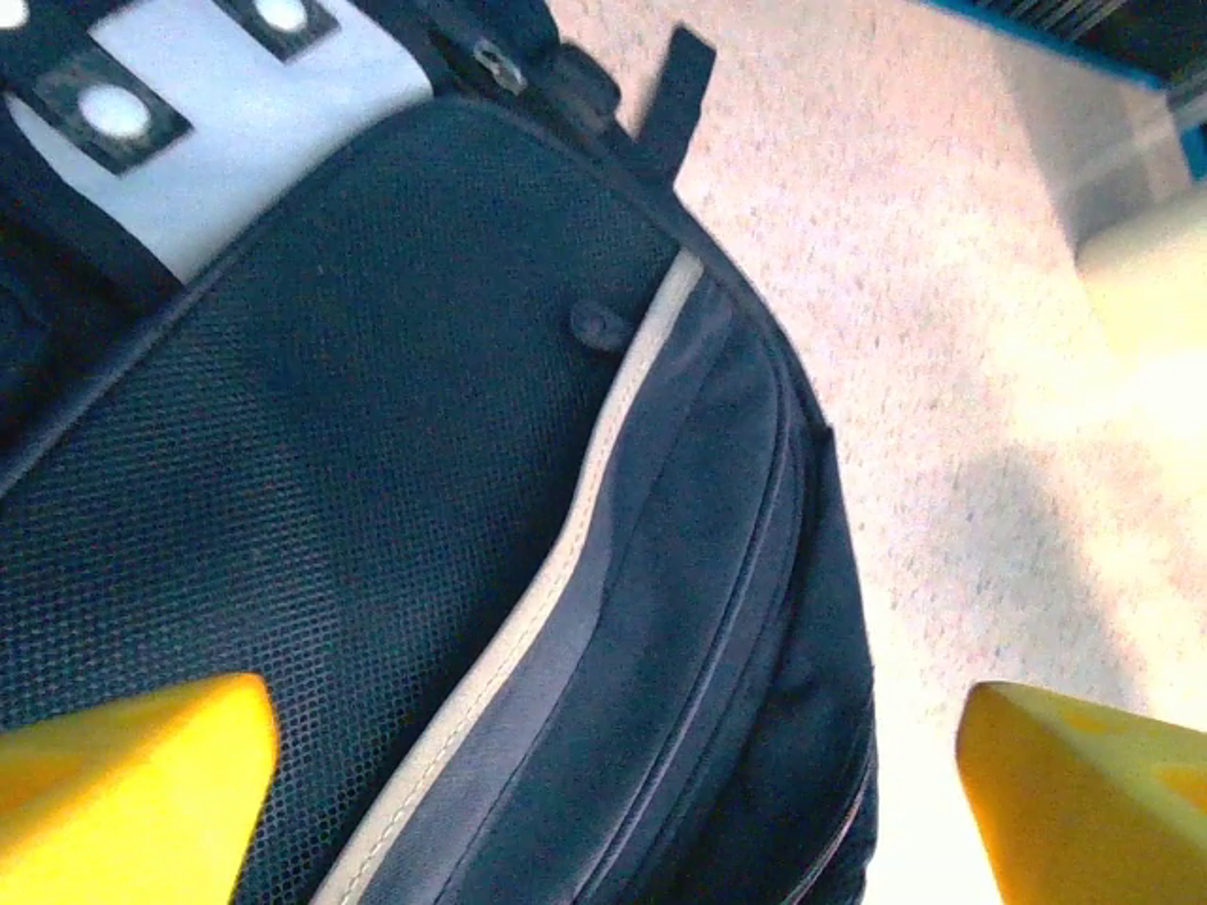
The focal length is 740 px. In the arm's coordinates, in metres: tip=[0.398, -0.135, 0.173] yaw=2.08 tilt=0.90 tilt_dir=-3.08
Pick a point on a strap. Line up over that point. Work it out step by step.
Strap: at (672, 114)
Spot straight below the gripper: (439, 707)
Offset right in the image ≈ 0.111 m
Offset up in the image ≈ 0.265 m
Image right, in the arm's axes = (cos(yaw), sin(yaw)) = (cos(2.08), sin(2.08)) = (-0.487, 0.873)
Image up, in the arm's axes = (-sin(yaw), cos(yaw)) = (-0.873, -0.487)
Move = offset right * image right + offset up * image up = 0.111 * (-0.487, 0.873) + 0.265 * (-0.873, -0.487) = (-0.285, -0.032) m
Target = tip + move = (0.398, -0.135) + (-0.285, -0.032) = (0.113, -0.167) m
Distance to move = sqrt((-0.285)^2 + (-0.032)^2) = 0.287 m
Already lined up (within 0.02 m)? 0.287 >= 0.02, so no
